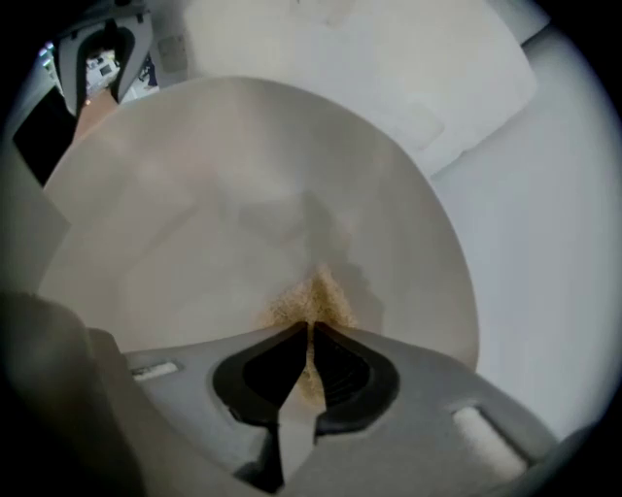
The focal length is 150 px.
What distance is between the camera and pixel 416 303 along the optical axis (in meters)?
0.134

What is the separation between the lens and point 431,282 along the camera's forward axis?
0.139 m

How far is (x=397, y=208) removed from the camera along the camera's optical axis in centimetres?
14.2

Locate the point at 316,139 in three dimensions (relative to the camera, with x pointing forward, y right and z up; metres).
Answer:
(0.144, 0.004, 0.124)

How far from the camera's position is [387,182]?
0.486 ft

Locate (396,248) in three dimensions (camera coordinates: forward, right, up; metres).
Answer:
(0.140, 0.086, 0.000)

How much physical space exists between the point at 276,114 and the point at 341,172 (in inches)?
4.38

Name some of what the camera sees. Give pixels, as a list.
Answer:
- pan [242, 215]

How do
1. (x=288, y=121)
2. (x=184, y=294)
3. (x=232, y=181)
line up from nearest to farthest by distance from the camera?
1. (x=184, y=294)
2. (x=232, y=181)
3. (x=288, y=121)

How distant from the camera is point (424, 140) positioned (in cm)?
15.0

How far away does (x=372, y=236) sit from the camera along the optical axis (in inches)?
5.40

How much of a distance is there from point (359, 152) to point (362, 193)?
0.059 metres

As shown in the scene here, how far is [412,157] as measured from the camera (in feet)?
0.594

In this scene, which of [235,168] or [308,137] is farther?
[308,137]

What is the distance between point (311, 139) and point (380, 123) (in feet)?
0.346

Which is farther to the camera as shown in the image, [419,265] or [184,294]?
[419,265]

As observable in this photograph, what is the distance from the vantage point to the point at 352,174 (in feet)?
0.462

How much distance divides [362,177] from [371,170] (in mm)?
20
